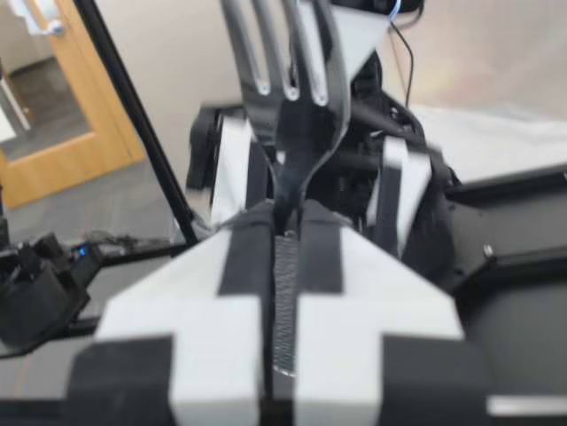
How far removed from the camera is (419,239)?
57.0cm

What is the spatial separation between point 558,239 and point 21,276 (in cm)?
65.7

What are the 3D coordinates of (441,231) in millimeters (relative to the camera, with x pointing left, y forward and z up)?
(-167, 587, -10)

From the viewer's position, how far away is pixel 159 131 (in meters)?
0.80

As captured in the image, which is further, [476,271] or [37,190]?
[37,190]

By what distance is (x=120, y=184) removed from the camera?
11.296ft

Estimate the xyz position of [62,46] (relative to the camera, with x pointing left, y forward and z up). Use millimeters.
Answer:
(1274, 3291, 1020)

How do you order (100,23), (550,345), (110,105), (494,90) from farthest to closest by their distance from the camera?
(110,105) > (494,90) > (100,23) > (550,345)

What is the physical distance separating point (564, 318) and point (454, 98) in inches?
22.28

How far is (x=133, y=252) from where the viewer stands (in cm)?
89.6

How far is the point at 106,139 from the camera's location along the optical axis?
3654mm

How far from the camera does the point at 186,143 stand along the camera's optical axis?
82.1cm

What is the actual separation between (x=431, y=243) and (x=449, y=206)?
12.6cm

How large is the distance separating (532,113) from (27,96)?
433.1cm

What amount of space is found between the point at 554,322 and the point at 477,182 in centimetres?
27.2

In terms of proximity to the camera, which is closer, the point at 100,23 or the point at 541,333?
the point at 541,333

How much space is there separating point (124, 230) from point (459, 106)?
82.72 inches

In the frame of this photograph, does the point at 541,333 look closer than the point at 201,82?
Yes

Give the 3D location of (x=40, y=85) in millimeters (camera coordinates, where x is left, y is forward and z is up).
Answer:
(1875, 4397, 1058)

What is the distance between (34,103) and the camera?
4.45 m

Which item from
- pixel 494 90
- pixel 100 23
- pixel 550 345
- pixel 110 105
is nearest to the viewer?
pixel 550 345

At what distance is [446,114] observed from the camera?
1.01 metres

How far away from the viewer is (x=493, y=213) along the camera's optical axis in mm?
693
